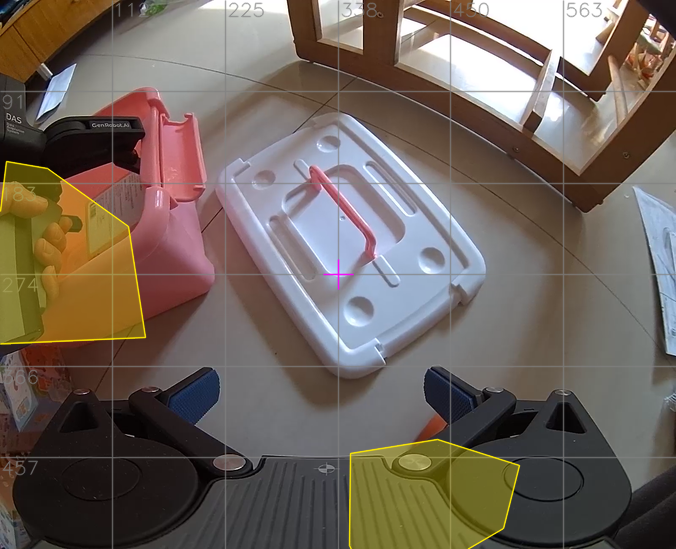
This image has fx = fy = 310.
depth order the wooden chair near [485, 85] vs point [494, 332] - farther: the wooden chair near [485, 85]
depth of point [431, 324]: 0.289 meters
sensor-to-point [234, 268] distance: 0.328 meters
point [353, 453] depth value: 0.273 meters
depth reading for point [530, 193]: 0.328 meters
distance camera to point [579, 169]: 0.276 meters
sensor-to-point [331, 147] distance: 0.340 meters
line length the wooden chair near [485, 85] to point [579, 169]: 0.226 meters
